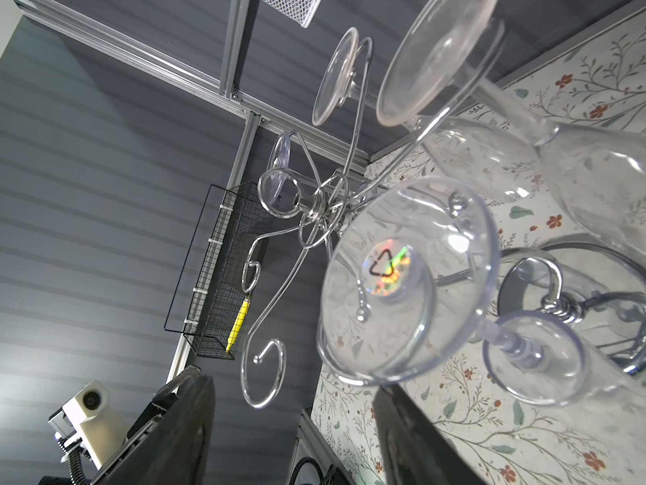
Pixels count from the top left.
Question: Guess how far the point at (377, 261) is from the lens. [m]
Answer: 0.107 m

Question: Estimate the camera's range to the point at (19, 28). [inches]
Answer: 21.5 in

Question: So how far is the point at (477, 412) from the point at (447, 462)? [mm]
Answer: 405 mm

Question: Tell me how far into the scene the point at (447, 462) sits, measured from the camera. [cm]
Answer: 6.5 cm

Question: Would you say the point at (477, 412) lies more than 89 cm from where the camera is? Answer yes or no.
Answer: no

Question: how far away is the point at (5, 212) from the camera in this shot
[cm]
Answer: 52.1 cm

